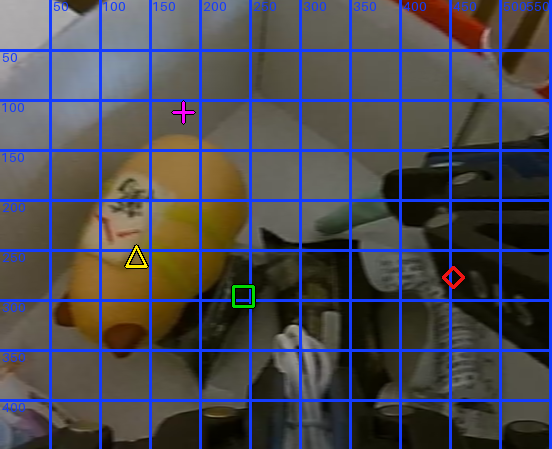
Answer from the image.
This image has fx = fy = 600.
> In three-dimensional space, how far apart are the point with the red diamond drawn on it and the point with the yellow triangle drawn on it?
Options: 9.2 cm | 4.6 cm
9.2 cm
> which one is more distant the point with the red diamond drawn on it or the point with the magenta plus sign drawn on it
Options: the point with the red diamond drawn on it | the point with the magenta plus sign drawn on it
the point with the magenta plus sign drawn on it
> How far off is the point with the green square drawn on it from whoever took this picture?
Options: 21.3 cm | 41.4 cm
21.3 cm
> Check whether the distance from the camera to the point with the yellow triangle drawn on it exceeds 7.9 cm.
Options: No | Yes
Yes
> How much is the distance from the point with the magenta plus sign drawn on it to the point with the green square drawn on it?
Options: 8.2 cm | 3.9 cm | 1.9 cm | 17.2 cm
8.2 cm
